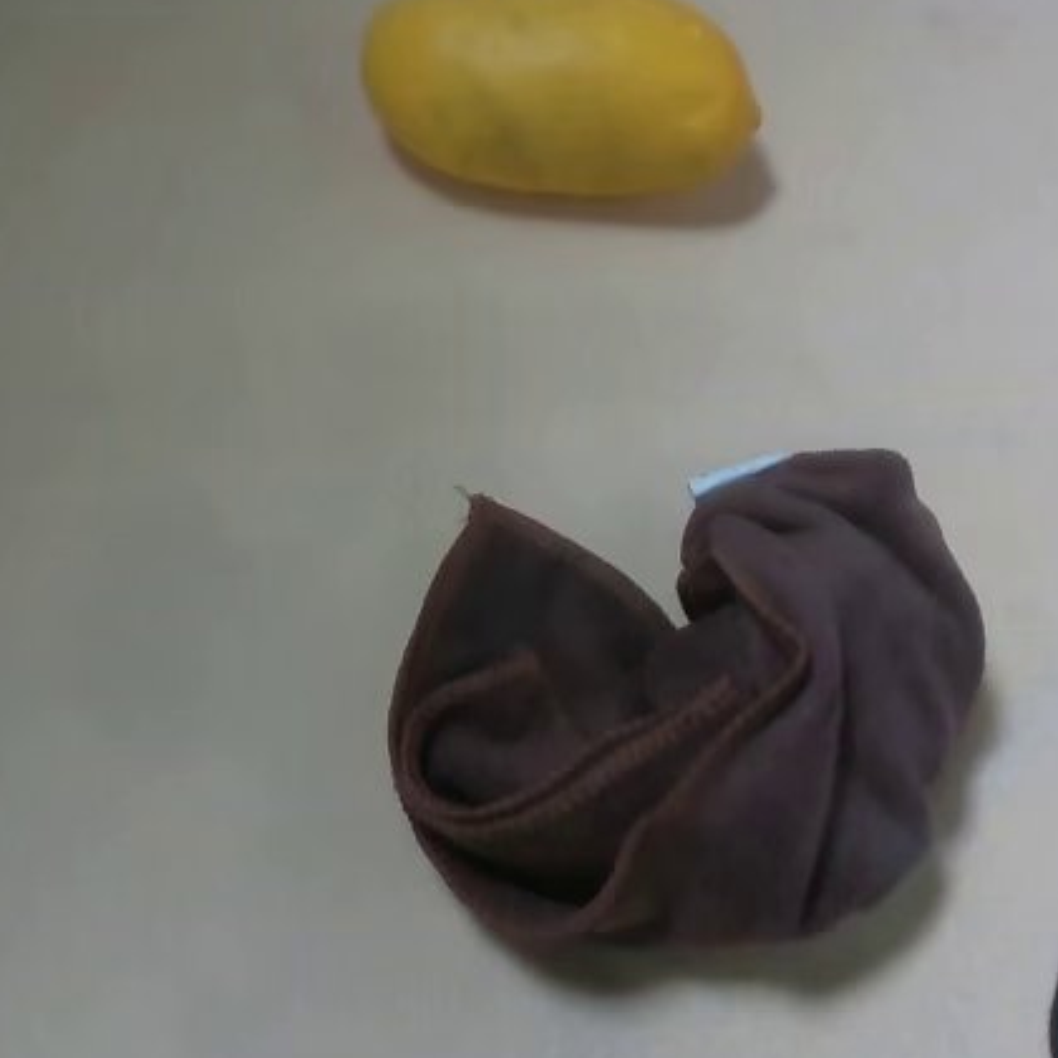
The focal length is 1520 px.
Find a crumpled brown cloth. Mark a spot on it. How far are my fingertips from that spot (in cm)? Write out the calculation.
Where the fingertips would meet: pixel (429, 951), depth ~ 12.4 cm
Crumpled brown cloth: pixel (699, 709), depth ~ 32.5 cm
Ahead = object depth - fingertip depth = 32.5 - 12.4 = 20.1 cm
Right of the fingertips ~ 6.3 cm
Down from the fingertips ~ -0.2 cm
Distance = sqrt(ahead**2 + right**2 + down**2) = sqrt(20.1**2 + 6.3**2 + (-0.2)**2) = 21.1 cm
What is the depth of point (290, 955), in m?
0.359
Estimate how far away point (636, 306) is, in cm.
46.1
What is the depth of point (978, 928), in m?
0.362
